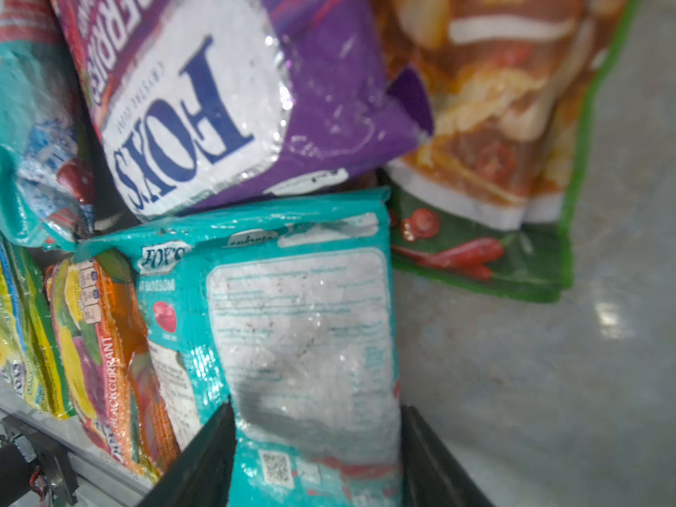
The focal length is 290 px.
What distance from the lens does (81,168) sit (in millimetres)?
110

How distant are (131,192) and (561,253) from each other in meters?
0.13

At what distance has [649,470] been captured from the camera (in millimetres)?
77

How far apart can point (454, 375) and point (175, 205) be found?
10.0 cm

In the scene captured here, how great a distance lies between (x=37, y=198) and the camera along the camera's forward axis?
0.341 feet

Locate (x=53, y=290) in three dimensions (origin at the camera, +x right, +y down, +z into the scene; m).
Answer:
(-0.161, 0.020, 0.151)

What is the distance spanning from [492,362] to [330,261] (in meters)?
0.06

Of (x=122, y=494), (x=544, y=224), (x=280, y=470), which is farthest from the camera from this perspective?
(x=122, y=494)

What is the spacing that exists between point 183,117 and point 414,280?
0.244 ft

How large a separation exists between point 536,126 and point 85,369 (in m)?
0.20

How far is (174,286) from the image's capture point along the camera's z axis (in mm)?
96

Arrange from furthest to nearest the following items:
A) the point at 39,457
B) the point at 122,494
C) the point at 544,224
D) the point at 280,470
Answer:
the point at 39,457
the point at 122,494
the point at 280,470
the point at 544,224

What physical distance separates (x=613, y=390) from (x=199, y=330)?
11.3 cm

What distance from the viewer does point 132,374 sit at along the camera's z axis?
0.424 feet

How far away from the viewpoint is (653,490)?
0.08 metres

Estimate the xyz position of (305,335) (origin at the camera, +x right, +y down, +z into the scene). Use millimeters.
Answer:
(-9, 20, 74)

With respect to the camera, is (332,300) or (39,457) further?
(39,457)

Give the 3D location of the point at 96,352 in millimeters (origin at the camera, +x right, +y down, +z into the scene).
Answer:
(-118, 45, 133)

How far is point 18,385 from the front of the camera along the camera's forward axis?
0.19 m

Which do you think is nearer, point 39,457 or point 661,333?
point 661,333

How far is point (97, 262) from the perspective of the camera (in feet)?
0.42

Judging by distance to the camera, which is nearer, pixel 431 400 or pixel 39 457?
pixel 431 400

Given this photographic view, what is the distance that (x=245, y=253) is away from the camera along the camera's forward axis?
7.9 centimetres
